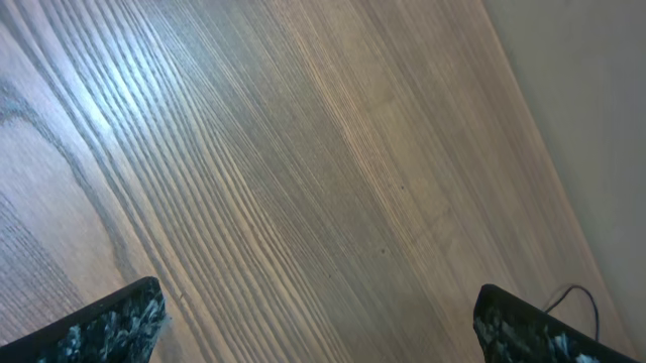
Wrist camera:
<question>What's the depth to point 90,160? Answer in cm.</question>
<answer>Around 24.8 centimeters.</answer>
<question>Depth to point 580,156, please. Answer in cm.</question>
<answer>Around 55.6 centimeters.</answer>
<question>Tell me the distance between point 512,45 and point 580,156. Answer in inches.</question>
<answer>Around 8.8 inches.</answer>
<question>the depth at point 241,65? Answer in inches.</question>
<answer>Around 12.5 inches.</answer>
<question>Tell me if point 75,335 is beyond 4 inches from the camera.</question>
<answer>No.</answer>
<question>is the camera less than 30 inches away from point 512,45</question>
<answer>Yes.</answer>
